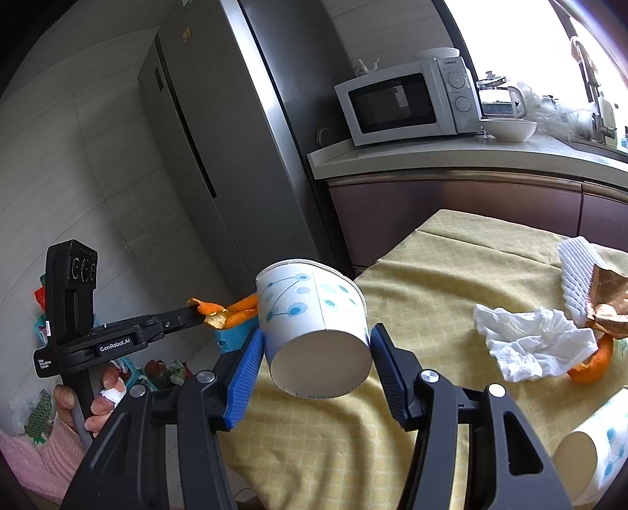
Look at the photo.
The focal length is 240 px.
camera range gap the spot at column 244, row 280 over the spot at column 511, row 257: 1.065 meters
the spot at column 318, row 163 camera distance: 0.683 meters
the spot at column 414, row 310 z distance from camera: 0.226 meters
depth to the spot at column 464, row 365: 0.156 meters
distance from camera to the spot at column 384, row 456: 0.122 meters
